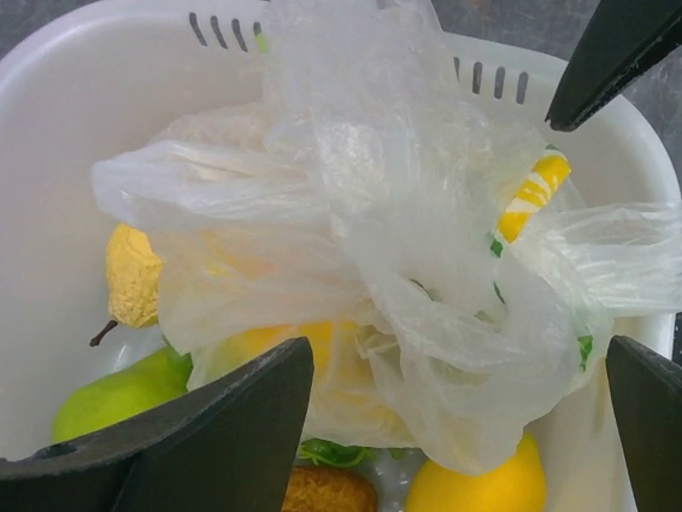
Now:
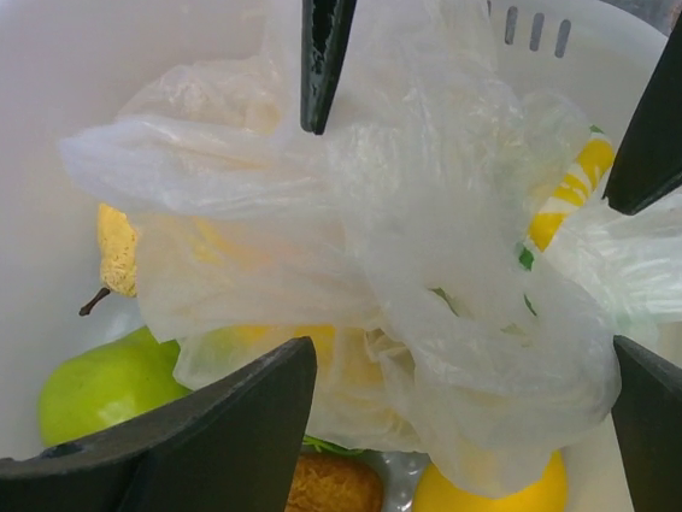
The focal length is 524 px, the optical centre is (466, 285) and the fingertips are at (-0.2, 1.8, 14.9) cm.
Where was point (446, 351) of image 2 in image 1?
[422, 328]
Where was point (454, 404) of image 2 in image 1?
[431, 375]
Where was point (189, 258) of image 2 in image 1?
[204, 273]
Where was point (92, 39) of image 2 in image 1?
[107, 97]
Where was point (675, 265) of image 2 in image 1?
[619, 267]
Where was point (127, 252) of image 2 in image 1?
[134, 286]
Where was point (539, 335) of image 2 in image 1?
[506, 320]
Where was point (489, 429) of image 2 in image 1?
[465, 403]
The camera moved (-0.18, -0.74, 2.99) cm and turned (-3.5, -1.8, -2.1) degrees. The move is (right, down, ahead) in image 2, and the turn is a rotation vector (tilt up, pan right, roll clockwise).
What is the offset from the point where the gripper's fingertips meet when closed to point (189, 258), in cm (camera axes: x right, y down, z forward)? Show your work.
Match in image 1: (204, 273)
Lens distortion: small
Without the rotation = (204, 273) rotated by (3.5, 1.8, 2.1) degrees = (225, 232)
Shift in x = 225 - 189 = 36 px
Pixels from centre = 225 - 466 = -241 px
Depth = (focal length * move right - pixels from centre * move ahead) / shift = (524 * (-0.18) - (-241) * 2.99) / 36 = (-94.32 - (-720.59)) / 36 = 626.27 / 36 = 17.4 cm
Right of the camera = (x - centre x) * depth / focal length = (189 - 466) * 17.4 / 524 = -9.2 cm
Down from the camera = (y - centre y) * depth / focal length = (258 - 285) * 17.4 / 524 = -0.9 cm
Offset = (right, down, depth) - fingertips = (-9.2, -0.9, 17.4) - (-0.2, 1.8, 14.9) = (-9.0, -2.7, 2.5) cm
Between the fingers? no
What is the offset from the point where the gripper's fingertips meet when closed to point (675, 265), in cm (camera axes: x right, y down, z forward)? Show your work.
Match in image 1: (619, 267)
Lens distortion: small
Without the rotation = (619, 267) rotated by (3.5, 1.8, 2.1) degrees = (639, 241)
Shift in x = 639 - 675 = -36 px
Pixels from centre = 639 - 466 = 173 px
Depth = (focal length * move right - pixels from centre * move ahead) / shift = (524 * (-0.18) - 173 * 2.99) / (-36) = (-94.32 - 517.27) / (-36) = -611.59 / (-36) = 17.0 cm
Right of the camera = (x - centre x) * depth / focal length = (675 - 466) * 17.0 / 524 = 6.8 cm
Down from the camera = (y - centre y) * depth / focal length = (265 - 285) * 17.0 / 524 = -0.6 cm
Offset = (right, down, depth) - fingertips = (6.8, -0.6, 17.0) - (-0.2, 1.8, 14.9) = (7.0, -2.4, 2.1) cm
Between the fingers? no
